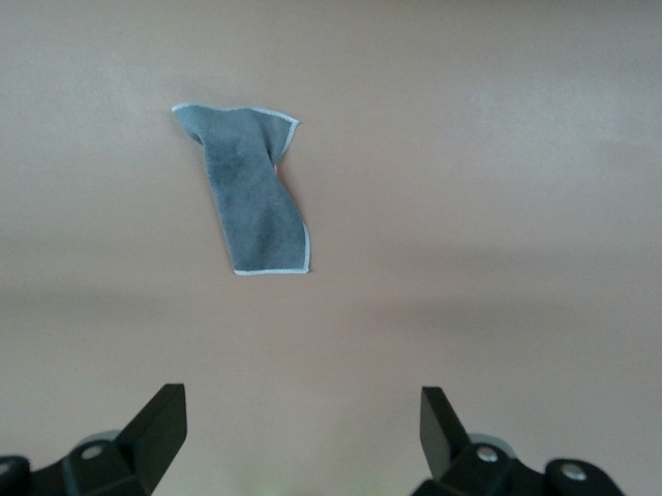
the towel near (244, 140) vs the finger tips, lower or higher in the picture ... higher
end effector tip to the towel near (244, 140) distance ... 0.413 meters
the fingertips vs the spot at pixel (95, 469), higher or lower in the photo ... higher
